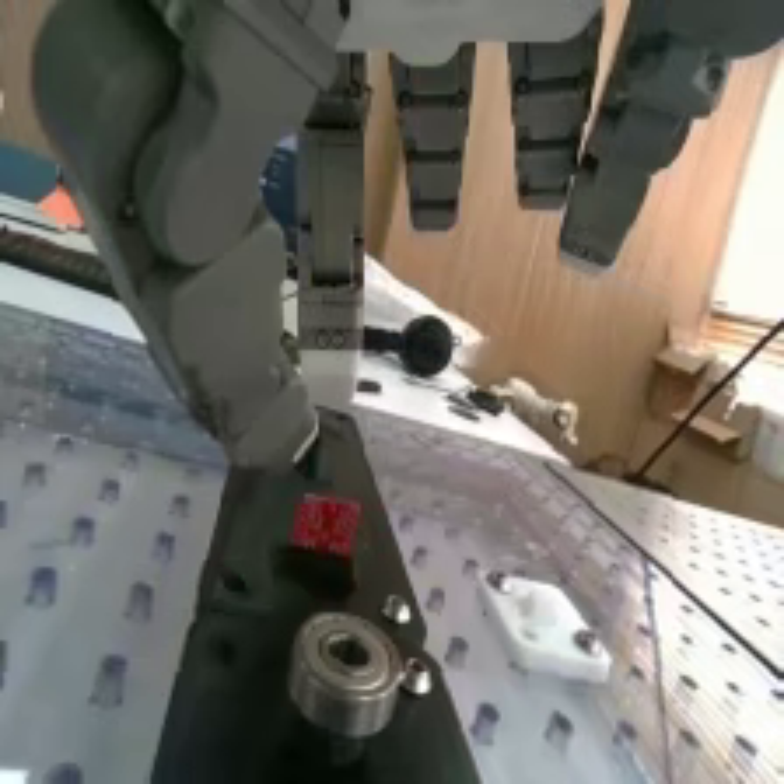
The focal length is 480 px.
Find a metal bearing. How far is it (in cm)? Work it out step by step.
Location: (344, 677)
Edge pixels: (290, 666), (397, 684)
Apparent size = sqrt((397 - 290)^2 + (684 - 666)^2) = 109 px
True size ≈ 2.3 cm
Distance = focal length * true size / apparent size = 480 * 2.3 / 109 = 10.1 cm
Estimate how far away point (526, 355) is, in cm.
291.6
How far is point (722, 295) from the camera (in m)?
3.18
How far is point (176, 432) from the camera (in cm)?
23.6
